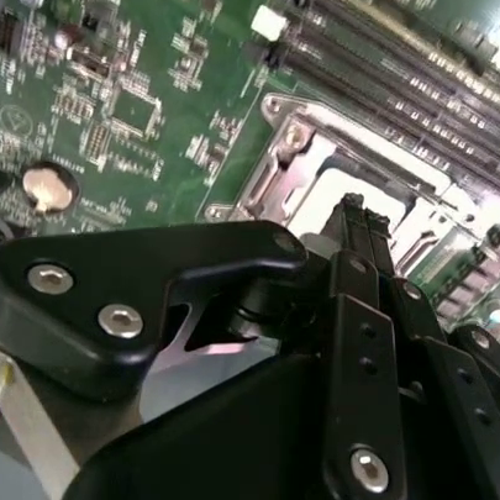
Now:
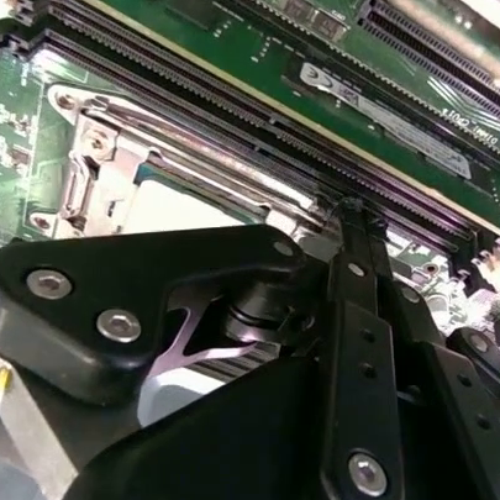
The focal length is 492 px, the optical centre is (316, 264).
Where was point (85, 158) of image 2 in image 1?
[278, 154]
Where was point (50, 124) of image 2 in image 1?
[252, 127]
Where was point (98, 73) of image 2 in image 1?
[312, 83]
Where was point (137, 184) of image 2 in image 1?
[319, 174]
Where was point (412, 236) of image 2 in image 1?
out of view
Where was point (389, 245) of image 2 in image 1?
out of view
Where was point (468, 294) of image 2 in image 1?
out of view
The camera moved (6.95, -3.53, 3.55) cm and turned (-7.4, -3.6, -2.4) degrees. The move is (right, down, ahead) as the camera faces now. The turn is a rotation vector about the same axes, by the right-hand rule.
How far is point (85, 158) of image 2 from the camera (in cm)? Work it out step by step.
In image 1: (278, 154)
Lens distortion: small
Corrected for the turn = (278, 154) rotated by (7.4, 3.6, 2.4) degrees = (314, 84)
Parallax in x = 314 - 85 = 229 px
Pixels from centre = 314 - 316 = -2 px
Depth = (focal length × move right - pixels from centre × move ahead) / parallax = (492 × 6.95 - (-2) × 3.55) / 229 = (3419.4 - (-7.1)) / 229 = 3426.5 / 229 = 15.0 cm
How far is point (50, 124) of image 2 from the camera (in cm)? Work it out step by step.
In image 1: (252, 127)
Lens distortion: small
Corrected for the turn = (252, 127) rotated by (7.4, 3.6, 2.4) degrees = (288, 55)
Parallax in x = 288 - 50 = 238 px
Pixels from centre = 288 - 316 = -28 px
Depth = (focal length × move right - pixels from centre × move ahead) / parallax = (492 × 6.95 - (-28) × 3.55) / 238 = (3419.4 - (-99.4)) / 238 = 3518.8 / 238 = 14.8 cm
